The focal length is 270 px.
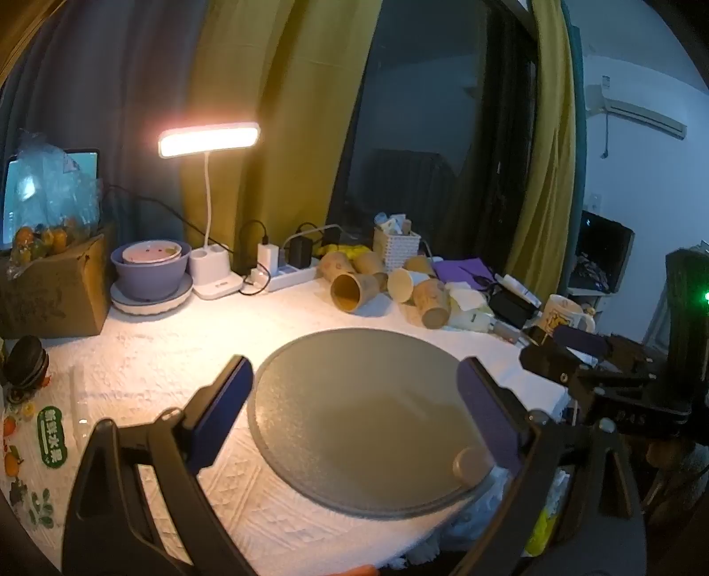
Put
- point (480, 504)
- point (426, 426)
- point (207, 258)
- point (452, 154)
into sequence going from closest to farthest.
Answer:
point (480, 504) < point (426, 426) < point (207, 258) < point (452, 154)

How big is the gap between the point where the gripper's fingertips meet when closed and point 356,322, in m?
0.376

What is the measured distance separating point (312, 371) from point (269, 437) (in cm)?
12.3

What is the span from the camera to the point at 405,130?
2.750ft

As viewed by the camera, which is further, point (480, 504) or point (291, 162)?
point (291, 162)

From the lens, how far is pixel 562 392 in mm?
377

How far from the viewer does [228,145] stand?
13.27 inches

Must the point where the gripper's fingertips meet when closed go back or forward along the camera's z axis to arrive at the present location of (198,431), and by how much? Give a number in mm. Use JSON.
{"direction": "back", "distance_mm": 67}

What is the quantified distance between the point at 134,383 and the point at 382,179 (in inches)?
34.02

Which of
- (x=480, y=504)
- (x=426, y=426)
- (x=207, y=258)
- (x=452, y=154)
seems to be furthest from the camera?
(x=452, y=154)

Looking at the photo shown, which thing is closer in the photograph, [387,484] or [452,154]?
[387,484]

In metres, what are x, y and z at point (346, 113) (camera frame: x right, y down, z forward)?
(-0.017, -0.387, 0.514)

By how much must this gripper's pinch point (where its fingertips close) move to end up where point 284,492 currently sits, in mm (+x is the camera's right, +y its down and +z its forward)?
(-63, 148, 59)

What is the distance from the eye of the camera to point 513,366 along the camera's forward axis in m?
0.441

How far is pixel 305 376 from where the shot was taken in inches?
13.42

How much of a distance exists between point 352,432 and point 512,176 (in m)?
1.316

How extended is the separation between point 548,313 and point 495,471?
43.8cm

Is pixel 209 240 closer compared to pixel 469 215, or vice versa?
pixel 209 240

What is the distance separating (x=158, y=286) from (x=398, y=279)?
0.474 metres

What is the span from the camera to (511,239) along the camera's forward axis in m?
1.136

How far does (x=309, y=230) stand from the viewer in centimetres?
61.8

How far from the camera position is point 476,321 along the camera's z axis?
0.510 meters

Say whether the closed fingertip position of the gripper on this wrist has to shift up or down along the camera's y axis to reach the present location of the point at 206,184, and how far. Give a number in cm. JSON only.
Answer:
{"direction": "up", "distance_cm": 22.1}

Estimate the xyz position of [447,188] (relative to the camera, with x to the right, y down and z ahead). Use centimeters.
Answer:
(39.6, -42.6, 105.8)

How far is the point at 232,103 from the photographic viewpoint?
37.9 cm

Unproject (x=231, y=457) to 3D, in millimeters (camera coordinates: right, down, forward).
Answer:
(-120, 165, 208)

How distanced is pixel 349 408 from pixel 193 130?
418mm
